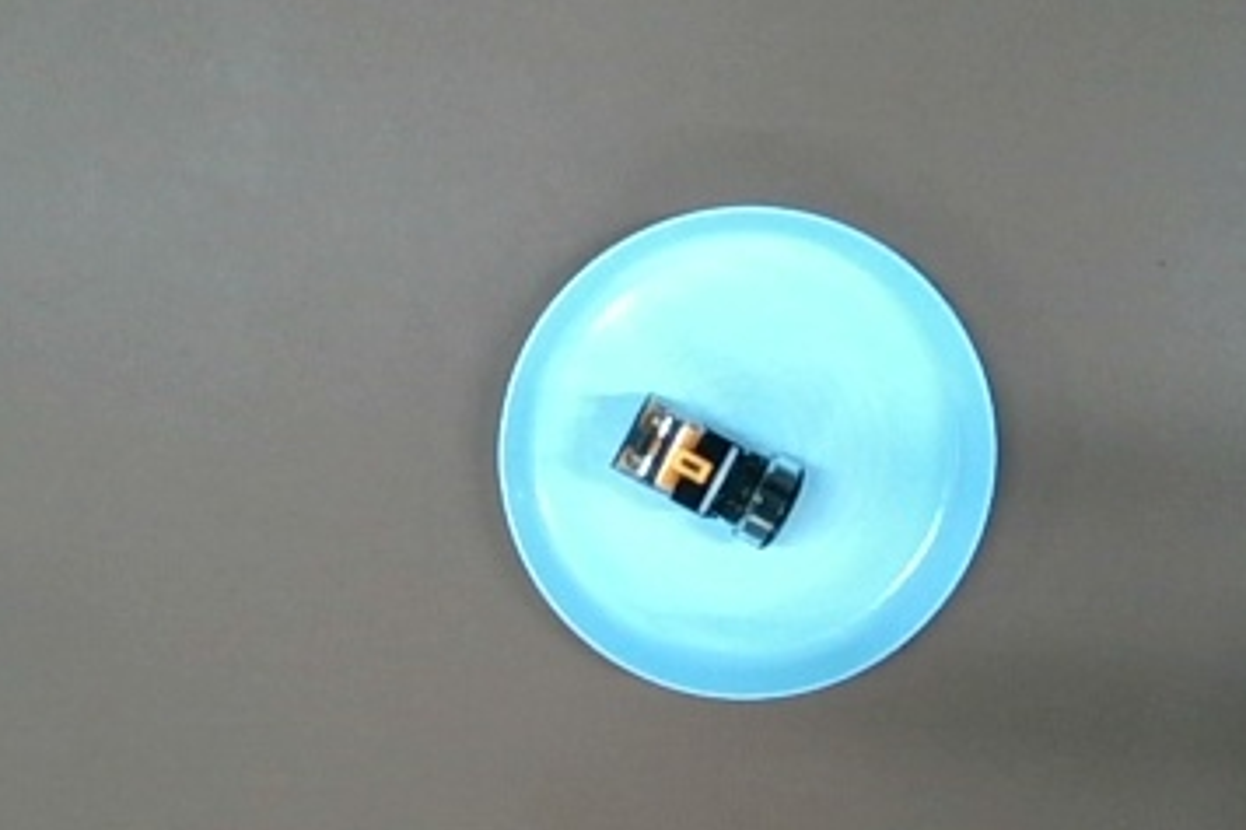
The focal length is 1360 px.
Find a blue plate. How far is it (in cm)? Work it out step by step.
Position in the image: (764, 320)
Edges: (572, 628), (923, 276)
Apparent span = sqrt((923 - 572)^2 + (628 - 276)^2) = 497 px
True span ≈ 18.7 cm
Distance = focal length * true span / apparent span = 1360 * 18.7 / 497 = 51.2 cm
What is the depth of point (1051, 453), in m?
0.521
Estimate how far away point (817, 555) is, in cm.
52.7
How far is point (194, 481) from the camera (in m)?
0.545
